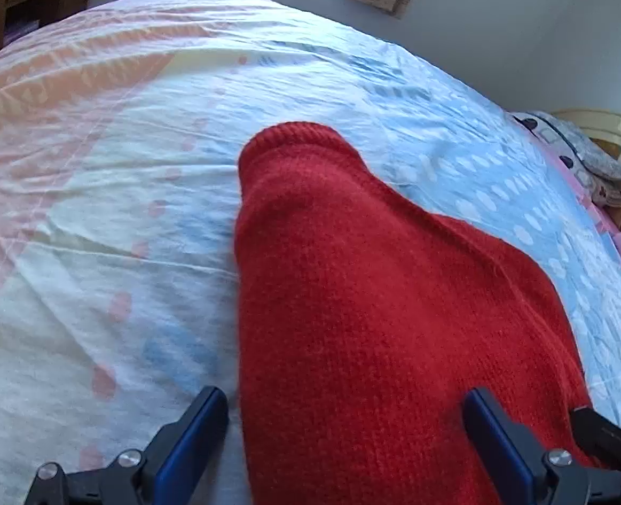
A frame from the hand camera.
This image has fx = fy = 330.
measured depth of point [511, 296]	15 cm
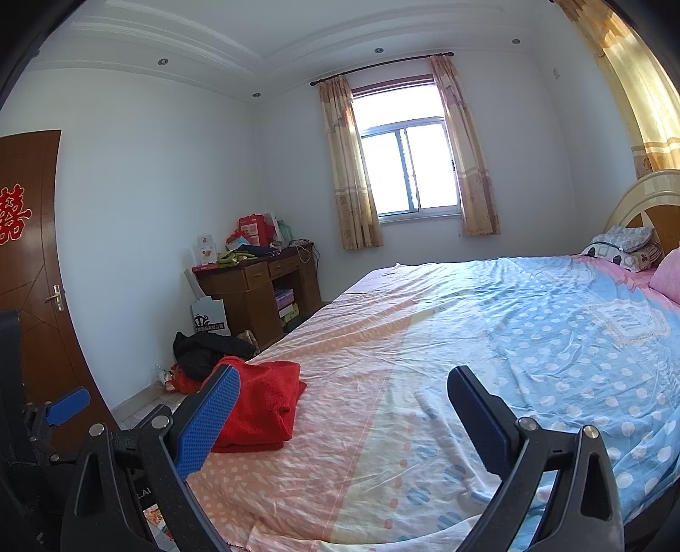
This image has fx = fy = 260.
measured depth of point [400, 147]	217 cm
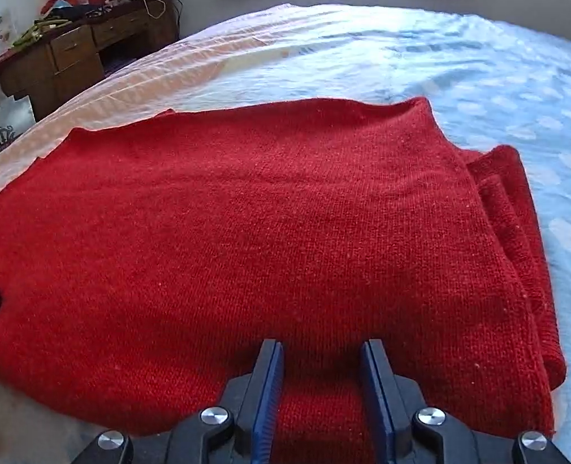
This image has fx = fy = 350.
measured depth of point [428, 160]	18 cm
